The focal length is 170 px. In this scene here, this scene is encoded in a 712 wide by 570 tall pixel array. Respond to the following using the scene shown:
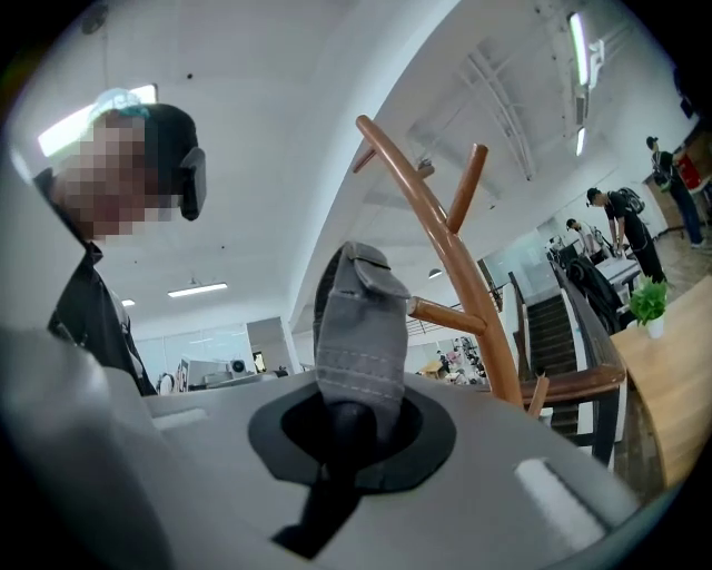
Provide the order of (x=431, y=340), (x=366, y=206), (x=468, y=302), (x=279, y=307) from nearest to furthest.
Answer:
(x=468, y=302)
(x=366, y=206)
(x=279, y=307)
(x=431, y=340)

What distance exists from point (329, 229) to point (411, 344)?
898.8 centimetres

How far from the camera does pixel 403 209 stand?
3.674 m

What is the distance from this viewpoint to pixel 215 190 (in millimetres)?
1982

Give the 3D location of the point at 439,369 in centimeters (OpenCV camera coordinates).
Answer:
(461.7, 473.3, 817.9)

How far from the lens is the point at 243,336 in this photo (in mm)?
3751

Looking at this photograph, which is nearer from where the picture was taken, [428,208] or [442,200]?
[428,208]

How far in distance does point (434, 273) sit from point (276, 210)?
6.033 metres

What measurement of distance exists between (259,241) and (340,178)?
10.583ft

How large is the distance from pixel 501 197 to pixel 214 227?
7.698m

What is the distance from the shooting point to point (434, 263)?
6641 millimetres

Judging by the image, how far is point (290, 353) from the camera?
404.8 centimetres

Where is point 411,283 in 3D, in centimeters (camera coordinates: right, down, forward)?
(247.6, -2.1, 743.7)

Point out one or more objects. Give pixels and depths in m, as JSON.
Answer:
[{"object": "coat rack", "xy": [478, 304], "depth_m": 0.151}]

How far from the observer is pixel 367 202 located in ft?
9.922

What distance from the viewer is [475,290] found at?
0.508 ft

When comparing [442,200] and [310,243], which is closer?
[310,243]

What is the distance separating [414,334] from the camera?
8.701m
